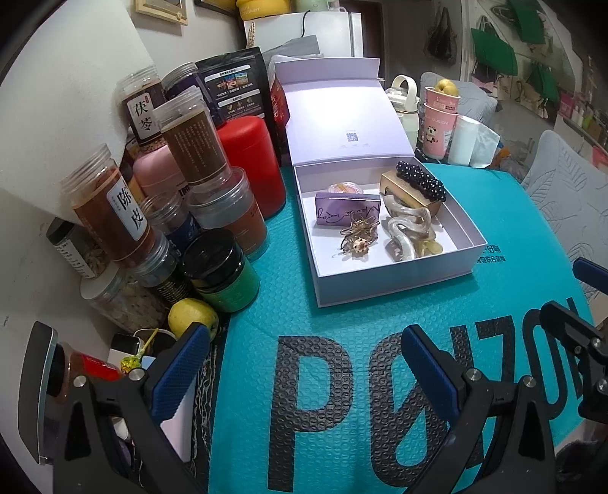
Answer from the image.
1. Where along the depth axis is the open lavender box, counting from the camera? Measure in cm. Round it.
Around 25 cm.
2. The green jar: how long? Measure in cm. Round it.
Around 10 cm, longest side.
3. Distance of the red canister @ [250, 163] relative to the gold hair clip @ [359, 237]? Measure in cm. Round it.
Somewhere around 18 cm.
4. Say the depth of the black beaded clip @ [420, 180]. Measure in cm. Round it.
I'd say 31 cm.
